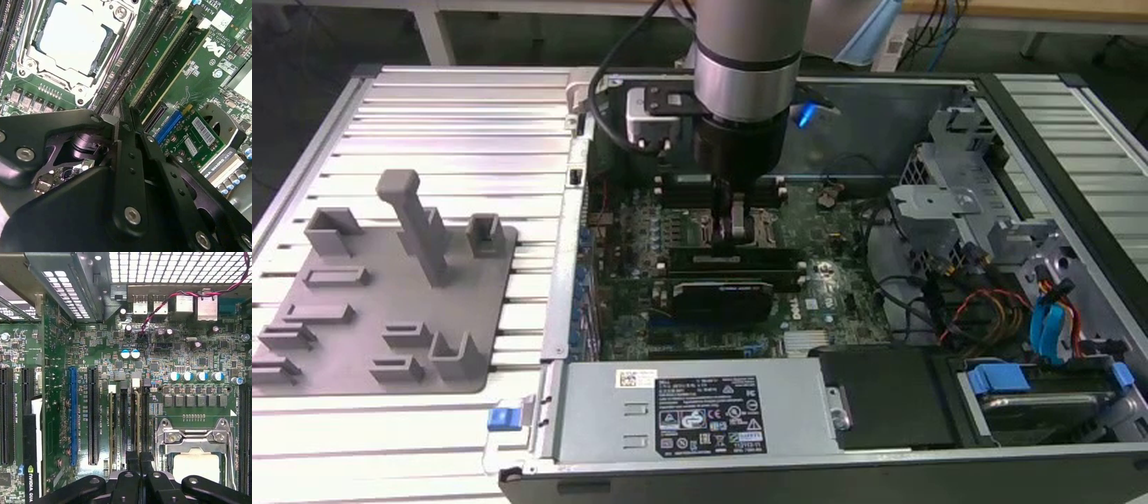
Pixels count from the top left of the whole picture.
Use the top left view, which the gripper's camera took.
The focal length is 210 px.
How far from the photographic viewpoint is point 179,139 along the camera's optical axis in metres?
0.18

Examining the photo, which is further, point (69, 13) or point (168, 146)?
point (168, 146)

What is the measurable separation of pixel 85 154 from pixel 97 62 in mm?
90

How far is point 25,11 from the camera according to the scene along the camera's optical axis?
150 mm

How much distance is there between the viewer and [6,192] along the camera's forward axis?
0.06 metres

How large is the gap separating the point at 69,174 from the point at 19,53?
0.439 feet

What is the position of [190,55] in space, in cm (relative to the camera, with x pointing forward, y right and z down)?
(14.6, 4.5, -4.8)

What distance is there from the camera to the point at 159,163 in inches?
4.05

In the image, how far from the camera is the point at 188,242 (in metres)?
0.06

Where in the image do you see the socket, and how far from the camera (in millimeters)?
(72, 36), 156 millimeters

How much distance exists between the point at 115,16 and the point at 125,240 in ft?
0.48

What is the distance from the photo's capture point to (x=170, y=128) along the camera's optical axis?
200 millimetres

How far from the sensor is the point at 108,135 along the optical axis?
0.12 m

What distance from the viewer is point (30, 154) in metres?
0.07

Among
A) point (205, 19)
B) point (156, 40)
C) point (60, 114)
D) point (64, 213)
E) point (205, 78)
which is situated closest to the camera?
point (64, 213)

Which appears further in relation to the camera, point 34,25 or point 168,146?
point 168,146

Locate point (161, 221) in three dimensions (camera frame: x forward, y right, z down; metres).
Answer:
(0.075, 0.013, 0.034)

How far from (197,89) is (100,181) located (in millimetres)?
146
